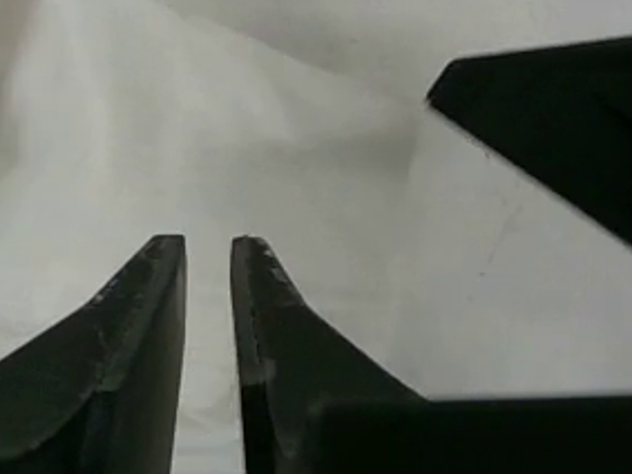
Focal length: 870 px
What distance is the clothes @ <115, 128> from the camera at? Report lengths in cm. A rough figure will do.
The clothes @ <115, 128> sit 25cm from the camera.
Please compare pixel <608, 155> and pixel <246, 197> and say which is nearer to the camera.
Comparing pixel <608, 155> and pixel <246, 197>, the smaller distance from the camera belongs to pixel <608, 155>.
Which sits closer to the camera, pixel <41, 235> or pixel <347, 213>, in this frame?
Of pixel <41, 235> and pixel <347, 213>, the one in front from the camera's view is pixel <41, 235>.
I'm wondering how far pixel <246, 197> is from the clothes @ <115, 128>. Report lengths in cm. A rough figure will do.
A string stretched from the clothes @ <115, 128> to pixel <246, 197> would measure 5cm.
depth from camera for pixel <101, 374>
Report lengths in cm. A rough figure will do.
The picture puts pixel <101, 374> at a depth of 9cm.
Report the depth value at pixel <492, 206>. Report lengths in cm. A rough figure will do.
From the viewpoint of this photo, pixel <492, 206> is 37cm away.
